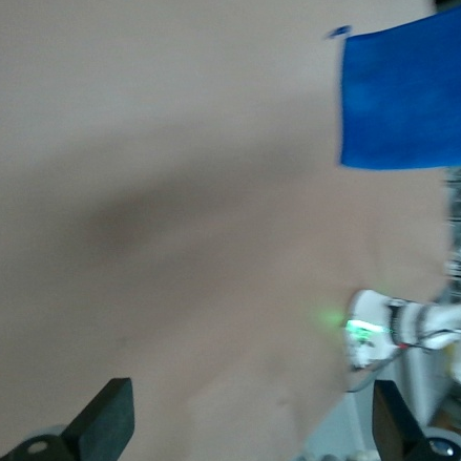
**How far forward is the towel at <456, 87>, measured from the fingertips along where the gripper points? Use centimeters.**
I'd say 27.6 cm.

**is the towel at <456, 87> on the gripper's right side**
yes

